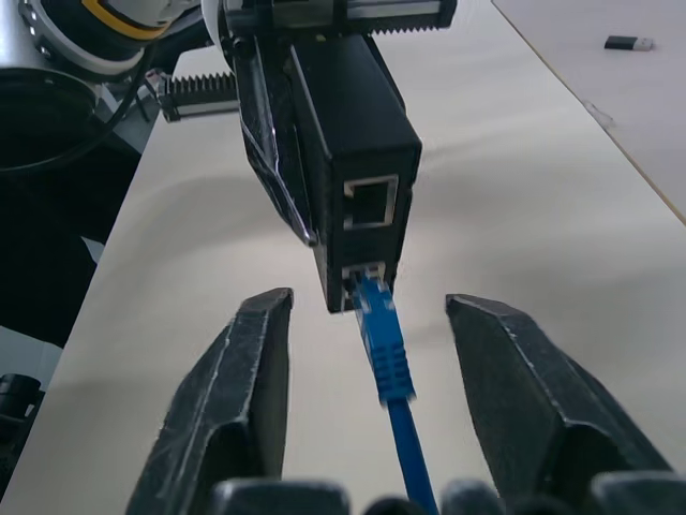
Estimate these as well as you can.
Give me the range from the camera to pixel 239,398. around 6.0 cm
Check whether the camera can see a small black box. yes
